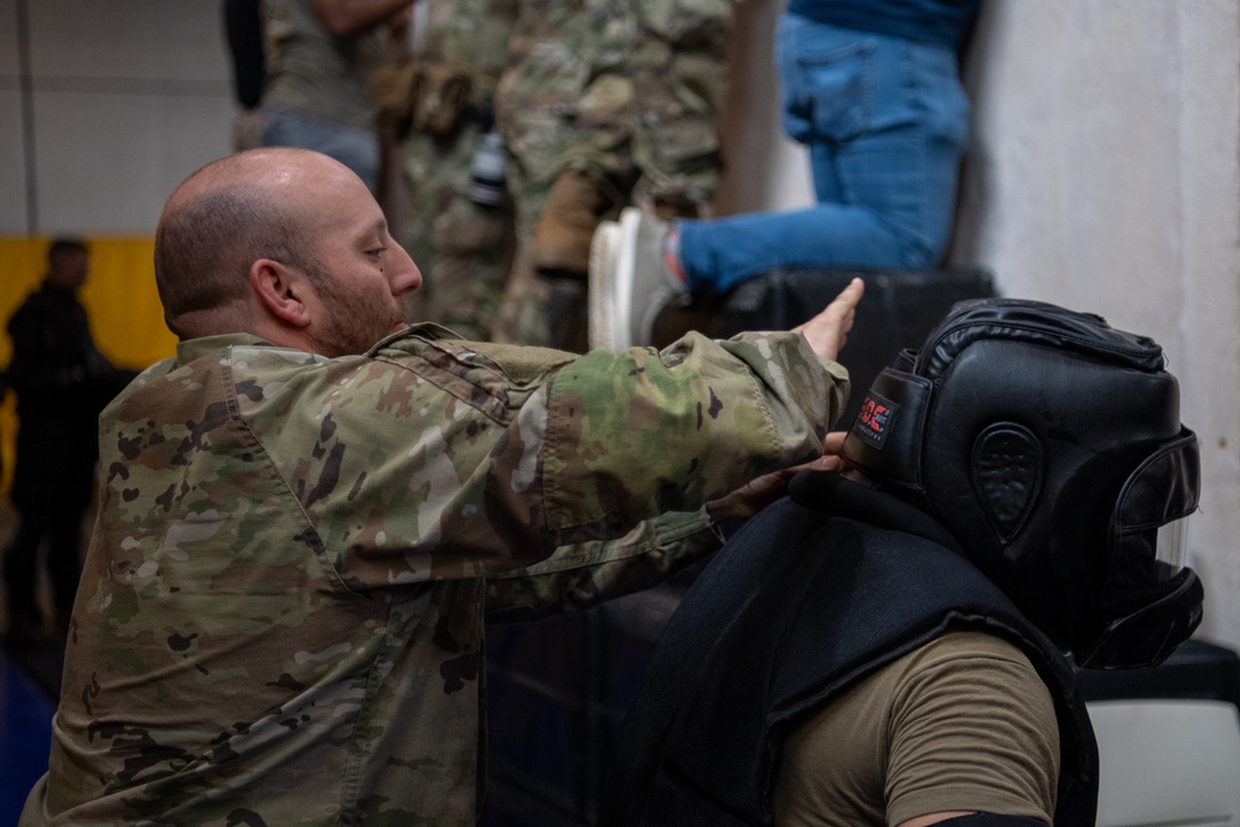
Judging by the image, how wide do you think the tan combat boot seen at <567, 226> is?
It measures about 0.1 meters.
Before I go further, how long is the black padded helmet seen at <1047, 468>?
0.4 meters.
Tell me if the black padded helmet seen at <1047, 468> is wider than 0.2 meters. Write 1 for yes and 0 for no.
1
